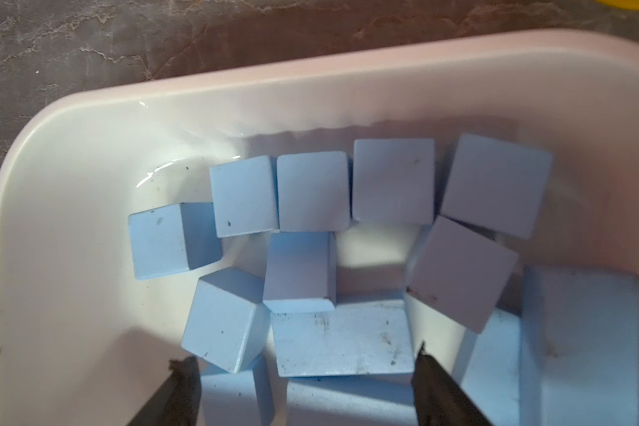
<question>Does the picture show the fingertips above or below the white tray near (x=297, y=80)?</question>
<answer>below</answer>
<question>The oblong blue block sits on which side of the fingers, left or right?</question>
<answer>right</answer>
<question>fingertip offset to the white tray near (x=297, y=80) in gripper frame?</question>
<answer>0.1 inches to the left, 2.8 inches up, 1.7 inches forward</answer>
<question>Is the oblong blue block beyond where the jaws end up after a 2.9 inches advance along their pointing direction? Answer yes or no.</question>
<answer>no</answer>
